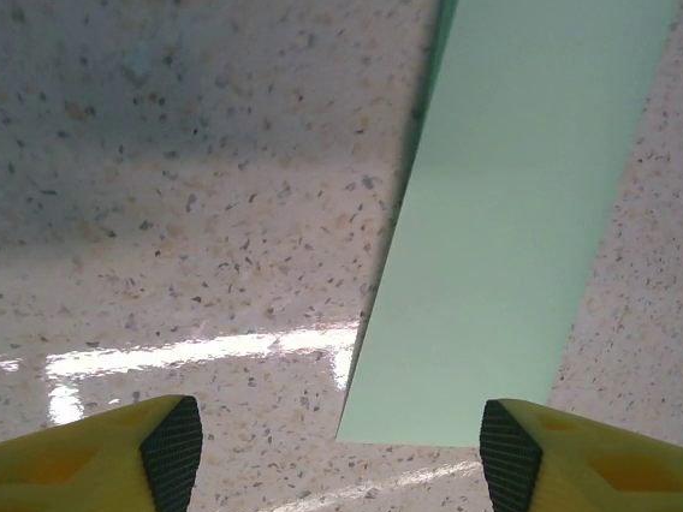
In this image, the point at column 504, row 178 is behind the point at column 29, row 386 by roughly 1.6 inches.
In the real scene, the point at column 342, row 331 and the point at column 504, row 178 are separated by 3.1 inches, point to point.
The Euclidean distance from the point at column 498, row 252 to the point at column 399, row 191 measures 2.0 inches.
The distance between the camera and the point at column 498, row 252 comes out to 7.0 inches.
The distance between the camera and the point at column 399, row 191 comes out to 6.1 inches.
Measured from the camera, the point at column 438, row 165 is 6.2 inches away.
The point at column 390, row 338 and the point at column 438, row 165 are 2.5 inches apart.
